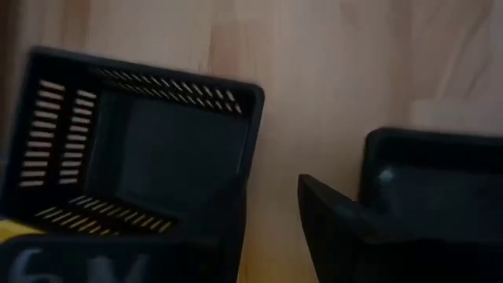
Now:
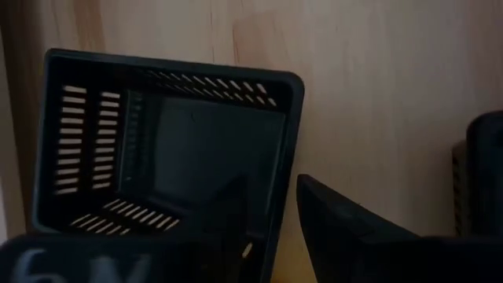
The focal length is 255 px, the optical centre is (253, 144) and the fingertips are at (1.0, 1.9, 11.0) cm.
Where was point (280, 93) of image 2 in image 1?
[245, 101]
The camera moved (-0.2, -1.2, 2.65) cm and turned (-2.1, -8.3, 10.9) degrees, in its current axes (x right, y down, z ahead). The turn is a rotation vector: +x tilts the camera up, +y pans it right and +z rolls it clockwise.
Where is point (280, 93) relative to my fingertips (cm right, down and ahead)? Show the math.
In image 1: (245, 101)
Lens distortion: small
Corrected for the turn = (245, 101) rotated by (2.1, 8.3, -10.9) degrees = (273, 90)
Parallax in x = 273 - 280 = -7 px, too small to triangulate
Depth: about 11.9 cm
Right of the camera = (x - centre x) * depth / focal length = (280 - 253) * 11.9 / 255 = 1.3 cm
Down from the camera = (y - centre y) * depth / focal length = (93 - 144) * 11.9 / 255 = -2.4 cm
From the fingertips = (right, down, depth) - fingertips = (1.3, -2.4, 11.9) - (1.0, 1.9, 11.0) = (0.3, -4.3, 0.9) cm
Would the fingertips close on that exact spot? no
